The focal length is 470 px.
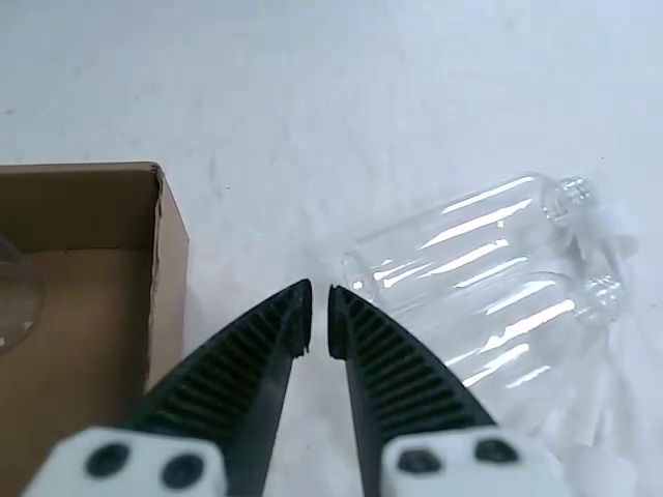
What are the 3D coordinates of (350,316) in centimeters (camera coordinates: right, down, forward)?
(0.3, 1.8, 12.4)

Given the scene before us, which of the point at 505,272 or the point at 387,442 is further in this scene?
the point at 505,272

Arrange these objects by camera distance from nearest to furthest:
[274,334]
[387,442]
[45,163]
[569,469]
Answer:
[387,442]
[274,334]
[569,469]
[45,163]

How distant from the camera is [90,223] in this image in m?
0.19

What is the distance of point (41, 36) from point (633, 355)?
36.7cm

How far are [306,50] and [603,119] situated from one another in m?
0.18

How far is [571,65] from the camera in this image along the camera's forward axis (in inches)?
11.66

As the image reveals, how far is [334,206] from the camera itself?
23.2 centimetres

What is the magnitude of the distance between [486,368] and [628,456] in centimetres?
6.1

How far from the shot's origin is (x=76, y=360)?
18.7 centimetres

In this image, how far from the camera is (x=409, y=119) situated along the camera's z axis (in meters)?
0.27

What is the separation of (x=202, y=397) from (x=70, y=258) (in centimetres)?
15.3

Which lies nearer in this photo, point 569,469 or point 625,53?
point 569,469

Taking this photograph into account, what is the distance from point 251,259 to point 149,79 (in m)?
0.14

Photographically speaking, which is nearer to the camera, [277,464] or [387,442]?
[387,442]

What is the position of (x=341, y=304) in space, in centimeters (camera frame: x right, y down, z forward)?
(0.0, 1.6, 13.0)

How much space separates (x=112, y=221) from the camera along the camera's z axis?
18.9 cm

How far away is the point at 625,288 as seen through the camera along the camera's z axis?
21.7cm

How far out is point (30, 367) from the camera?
0.606 ft

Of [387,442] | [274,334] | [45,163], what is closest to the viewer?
[387,442]

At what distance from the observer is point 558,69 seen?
0.29 metres

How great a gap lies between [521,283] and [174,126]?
195 mm

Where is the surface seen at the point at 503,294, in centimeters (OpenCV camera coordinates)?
(7.4, 2.1, 21.1)
